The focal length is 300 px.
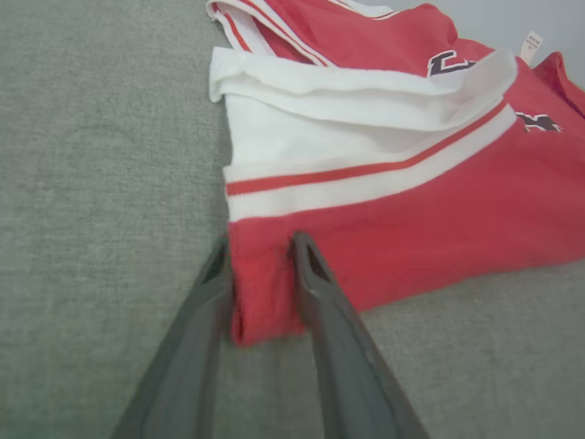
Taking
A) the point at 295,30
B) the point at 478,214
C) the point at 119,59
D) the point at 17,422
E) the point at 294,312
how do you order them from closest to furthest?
the point at 17,422 → the point at 294,312 → the point at 119,59 → the point at 478,214 → the point at 295,30

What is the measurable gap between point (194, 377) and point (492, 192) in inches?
6.42

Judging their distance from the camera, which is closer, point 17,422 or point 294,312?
point 17,422

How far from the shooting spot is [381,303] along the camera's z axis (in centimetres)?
11.3

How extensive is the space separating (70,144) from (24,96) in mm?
29

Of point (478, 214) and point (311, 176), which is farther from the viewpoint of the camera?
point (478, 214)

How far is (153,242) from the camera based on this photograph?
8.8 cm

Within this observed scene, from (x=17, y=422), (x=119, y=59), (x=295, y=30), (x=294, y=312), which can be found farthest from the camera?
(x=295, y=30)

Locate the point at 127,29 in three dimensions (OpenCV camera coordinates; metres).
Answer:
(-0.080, -0.093, 0.135)

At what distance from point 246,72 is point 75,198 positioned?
0.095 m

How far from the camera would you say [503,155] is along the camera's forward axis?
17.5 cm

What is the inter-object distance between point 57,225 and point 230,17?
0.147m

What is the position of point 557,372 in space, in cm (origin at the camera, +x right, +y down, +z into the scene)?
(11.4, 6.6, 13.2)

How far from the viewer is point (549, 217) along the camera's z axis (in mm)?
164

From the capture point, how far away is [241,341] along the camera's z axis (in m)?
0.086

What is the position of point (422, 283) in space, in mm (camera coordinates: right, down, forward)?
(51, 25, 121)

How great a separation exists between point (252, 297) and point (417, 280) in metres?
0.067

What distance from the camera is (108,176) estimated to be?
9.2cm

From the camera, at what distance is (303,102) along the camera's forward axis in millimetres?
145

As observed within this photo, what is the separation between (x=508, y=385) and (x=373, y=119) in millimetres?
127

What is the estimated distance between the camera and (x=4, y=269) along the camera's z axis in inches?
2.69

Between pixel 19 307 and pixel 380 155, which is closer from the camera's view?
pixel 19 307

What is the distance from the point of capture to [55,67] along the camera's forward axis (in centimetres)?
10.7
